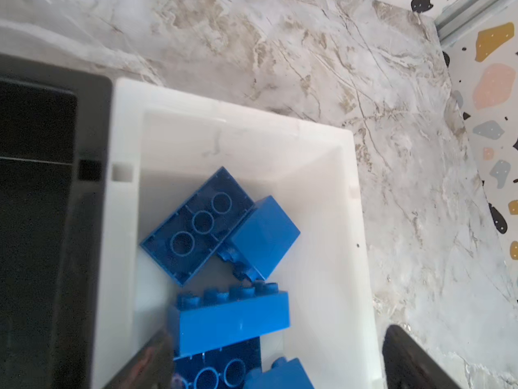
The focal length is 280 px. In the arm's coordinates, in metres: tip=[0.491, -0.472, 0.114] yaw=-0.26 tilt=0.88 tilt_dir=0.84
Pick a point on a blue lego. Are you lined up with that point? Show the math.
Blue lego: at (188, 238)
Spot straight below the gripper: (219, 326)
Offset right in the image: about -0.017 m
Offset up in the image: about 0.043 m
Image right, in the arm's axes = (cos(yaw), sin(yaw)) = (cos(-0.26), sin(-0.26)) = (0.966, -0.257)
Image up, in the arm's axes = (-sin(yaw), cos(yaw)) = (0.257, 0.966)
Move = offset right * image right + offset up * image up = -0.017 * (0.966, -0.257) + 0.043 * (0.257, 0.966) = (-0.005, 0.046) m
Goal = tip + move = (0.491, -0.472) + (-0.005, 0.046) = (0.486, -0.426) m
Length of the move = sqrt((-0.005)^2 + 0.046^2) = 0.046 m
Lined up (within 0.02 m)? 0.046 >= 0.02, so no
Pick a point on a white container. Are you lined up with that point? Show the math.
White container: at (177, 135)
Spot straight below the gripper: (219, 326)
Offset right in the image: about -0.034 m
Offset up in the image: about 0.081 m
Image right, in the arm's axes = (cos(yaw), sin(yaw)) = (cos(-0.26), sin(-0.26)) = (0.966, -0.257)
Image up, in the arm's axes = (-sin(yaw), cos(yaw)) = (0.257, 0.966)
Move = offset right * image right + offset up * image up = -0.034 * (0.966, -0.257) + 0.081 * (0.257, 0.966) = (-0.012, 0.087) m
Goal = tip + move = (0.491, -0.472) + (-0.012, 0.087) = (0.479, -0.385) m
Length of the move = sqrt((-0.012)^2 + 0.087^2) = 0.088 m
Lined up (within 0.02 m)? 0.088 >= 0.02, so no
